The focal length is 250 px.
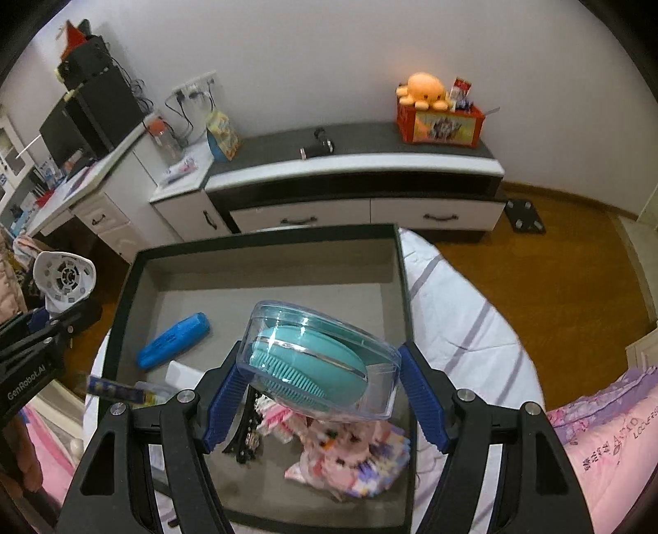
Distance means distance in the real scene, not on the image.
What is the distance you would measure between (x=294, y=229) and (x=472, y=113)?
0.936 m

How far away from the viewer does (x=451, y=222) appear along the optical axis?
0.958 m

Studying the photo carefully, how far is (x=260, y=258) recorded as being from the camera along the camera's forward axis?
237 mm

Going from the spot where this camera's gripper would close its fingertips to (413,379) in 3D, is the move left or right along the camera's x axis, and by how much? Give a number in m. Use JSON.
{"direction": "right", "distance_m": 0.035}

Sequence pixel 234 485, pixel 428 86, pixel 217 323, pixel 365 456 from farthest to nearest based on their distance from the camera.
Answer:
1. pixel 428 86
2. pixel 217 323
3. pixel 234 485
4. pixel 365 456

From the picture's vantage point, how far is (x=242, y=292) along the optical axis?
0.807 feet

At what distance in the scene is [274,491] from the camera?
151 mm

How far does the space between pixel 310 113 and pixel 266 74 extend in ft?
0.885

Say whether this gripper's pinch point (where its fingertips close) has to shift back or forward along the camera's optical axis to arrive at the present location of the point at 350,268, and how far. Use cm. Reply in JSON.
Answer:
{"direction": "forward", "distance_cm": 10.8}

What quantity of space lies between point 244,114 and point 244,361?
1.187 metres

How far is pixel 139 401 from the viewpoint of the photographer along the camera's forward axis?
15.2 cm

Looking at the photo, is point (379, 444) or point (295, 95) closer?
point (379, 444)

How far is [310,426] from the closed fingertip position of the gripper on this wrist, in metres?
0.051

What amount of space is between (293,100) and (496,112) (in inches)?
37.26

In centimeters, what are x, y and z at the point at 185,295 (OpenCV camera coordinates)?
(-15.6, 1.6, 25.6)

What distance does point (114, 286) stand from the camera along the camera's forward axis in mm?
1277

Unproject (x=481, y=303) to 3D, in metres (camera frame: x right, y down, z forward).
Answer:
(0.147, 0.020, 0.204)

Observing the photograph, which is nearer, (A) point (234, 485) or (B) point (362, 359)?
(B) point (362, 359)

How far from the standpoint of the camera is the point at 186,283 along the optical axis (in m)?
0.262

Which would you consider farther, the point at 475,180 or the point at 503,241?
the point at 503,241

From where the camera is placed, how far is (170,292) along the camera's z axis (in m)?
0.262

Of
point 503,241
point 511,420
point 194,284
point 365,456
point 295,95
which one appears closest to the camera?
point 511,420

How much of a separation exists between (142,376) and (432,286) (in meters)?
0.318

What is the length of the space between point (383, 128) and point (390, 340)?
100.5 centimetres

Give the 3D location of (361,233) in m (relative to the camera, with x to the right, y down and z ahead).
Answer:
(0.031, -0.040, 0.206)

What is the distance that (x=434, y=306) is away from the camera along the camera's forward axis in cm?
21.0

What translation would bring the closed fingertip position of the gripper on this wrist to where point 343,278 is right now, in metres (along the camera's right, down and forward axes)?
(0.017, -0.040, 0.107)
